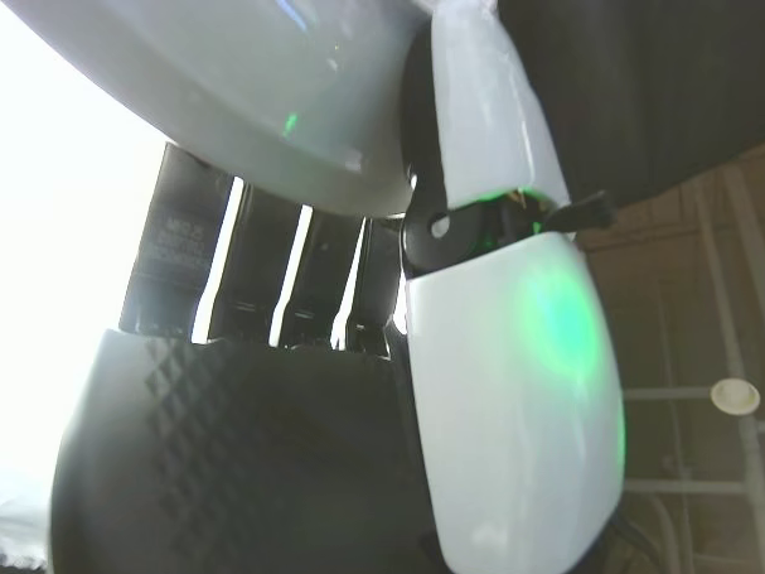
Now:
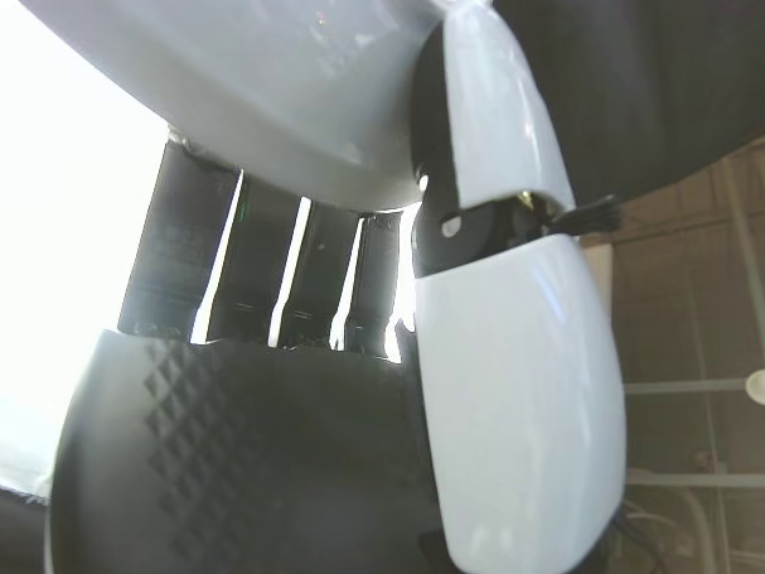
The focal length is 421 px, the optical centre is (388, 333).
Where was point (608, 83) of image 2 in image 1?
[593, 95]
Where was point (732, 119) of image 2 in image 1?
[712, 136]
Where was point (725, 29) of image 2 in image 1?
[709, 47]
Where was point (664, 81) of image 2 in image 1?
[648, 96]
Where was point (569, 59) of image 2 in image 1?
[555, 69]
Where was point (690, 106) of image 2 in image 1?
[672, 122]
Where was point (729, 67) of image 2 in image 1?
[711, 85]
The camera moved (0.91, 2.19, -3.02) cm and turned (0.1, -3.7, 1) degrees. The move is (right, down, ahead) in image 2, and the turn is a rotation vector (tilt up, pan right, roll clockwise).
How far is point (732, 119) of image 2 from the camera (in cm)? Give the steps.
In image 1: (712, 136)
Lens distortion: too large to triangulate
Depth by eye ≈ 79.9 cm
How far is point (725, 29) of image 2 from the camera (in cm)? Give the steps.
In image 1: (709, 47)
Lens distortion: too large to triangulate
Depth by eye ≈ 70.4 cm
